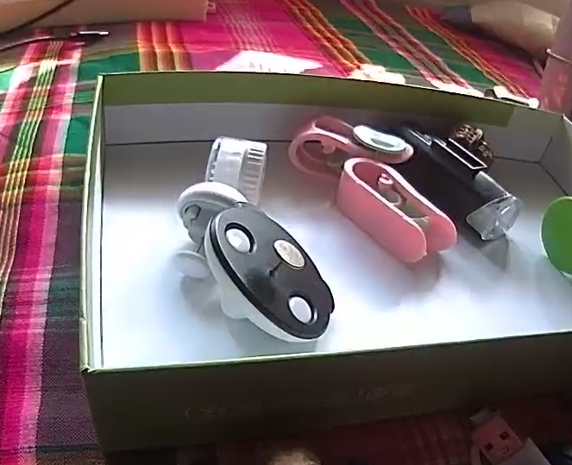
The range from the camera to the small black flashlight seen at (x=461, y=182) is 21.2 cm.
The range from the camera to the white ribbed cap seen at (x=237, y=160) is 18.1 cm.
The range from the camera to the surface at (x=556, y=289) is 20.3 cm.
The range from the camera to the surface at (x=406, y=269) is 19.3 cm.
